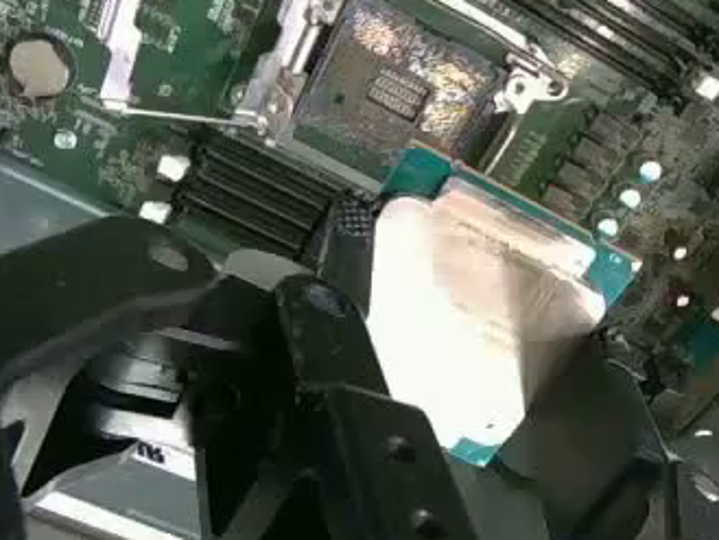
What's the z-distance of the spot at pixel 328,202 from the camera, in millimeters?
333 millimeters
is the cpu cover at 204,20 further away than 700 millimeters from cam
nope
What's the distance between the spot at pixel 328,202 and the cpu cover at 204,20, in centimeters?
7.7 centimeters
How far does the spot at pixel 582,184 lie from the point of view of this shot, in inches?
12.6 inches
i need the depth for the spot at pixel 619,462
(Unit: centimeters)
11.9 centimeters
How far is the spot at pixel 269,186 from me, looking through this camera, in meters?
0.331 meters
